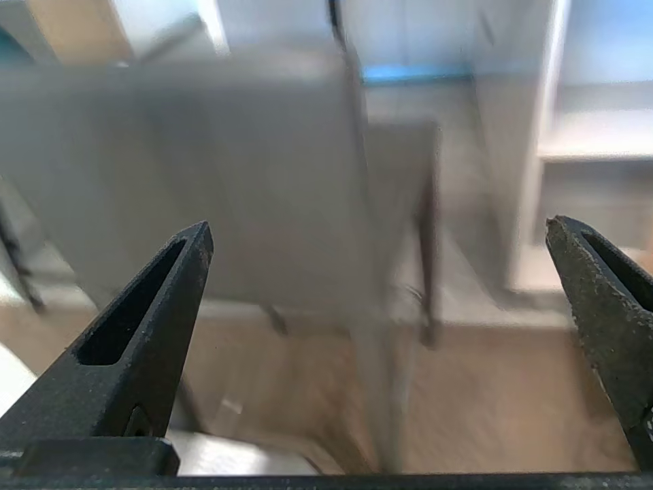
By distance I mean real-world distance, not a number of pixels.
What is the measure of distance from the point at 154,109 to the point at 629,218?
1.177 meters

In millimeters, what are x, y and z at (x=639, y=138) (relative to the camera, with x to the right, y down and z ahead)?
(565, -193, 760)

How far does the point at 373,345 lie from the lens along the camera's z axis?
1.451ft

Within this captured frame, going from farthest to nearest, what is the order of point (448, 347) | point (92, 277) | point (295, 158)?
1. point (448, 347)
2. point (92, 277)
3. point (295, 158)

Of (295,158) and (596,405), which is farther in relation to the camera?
(596,405)

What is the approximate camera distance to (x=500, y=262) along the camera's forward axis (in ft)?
3.941

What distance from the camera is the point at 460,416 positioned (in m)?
0.884

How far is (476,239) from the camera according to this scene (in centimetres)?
129.1

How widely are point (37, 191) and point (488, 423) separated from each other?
845mm

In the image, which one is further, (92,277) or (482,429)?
(482,429)

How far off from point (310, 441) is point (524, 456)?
418 millimetres

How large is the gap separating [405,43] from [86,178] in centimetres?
225.3

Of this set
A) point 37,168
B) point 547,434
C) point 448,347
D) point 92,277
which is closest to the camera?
point 37,168

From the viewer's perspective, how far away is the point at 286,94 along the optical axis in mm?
298

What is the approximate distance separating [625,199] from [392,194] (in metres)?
0.928

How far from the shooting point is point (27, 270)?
1418mm

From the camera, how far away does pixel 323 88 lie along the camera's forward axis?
0.951 ft

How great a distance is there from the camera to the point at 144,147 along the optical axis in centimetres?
36.0

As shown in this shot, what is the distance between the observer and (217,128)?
33.0 cm

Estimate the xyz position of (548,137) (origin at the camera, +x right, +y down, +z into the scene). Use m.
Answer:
(0.388, -0.188, 0.746)

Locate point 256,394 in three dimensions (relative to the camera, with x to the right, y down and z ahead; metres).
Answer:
(-0.159, 0.342, 1.012)

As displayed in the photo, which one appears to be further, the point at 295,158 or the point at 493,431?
the point at 493,431

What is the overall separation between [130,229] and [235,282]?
11.1cm
